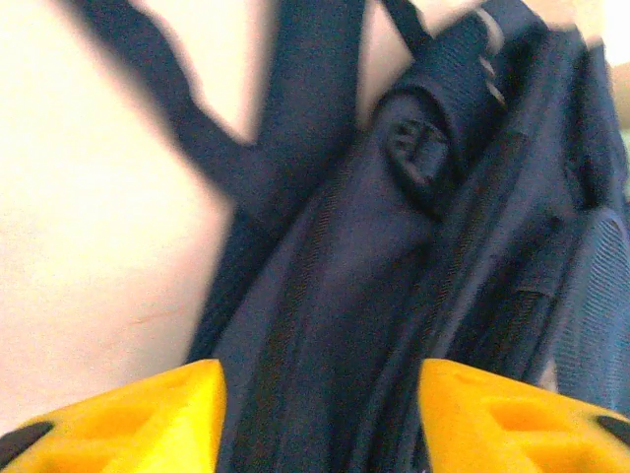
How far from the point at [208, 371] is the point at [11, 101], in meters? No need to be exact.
My estimate is 0.12 m.
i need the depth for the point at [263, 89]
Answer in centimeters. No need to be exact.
Roughly 18 cm from the viewpoint.
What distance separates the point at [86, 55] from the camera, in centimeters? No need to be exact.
That's 14 cm.
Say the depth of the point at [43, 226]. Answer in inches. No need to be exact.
Roughly 5 in from the viewpoint.
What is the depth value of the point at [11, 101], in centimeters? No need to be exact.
Around 13 cm.
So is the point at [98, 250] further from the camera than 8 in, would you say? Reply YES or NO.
NO
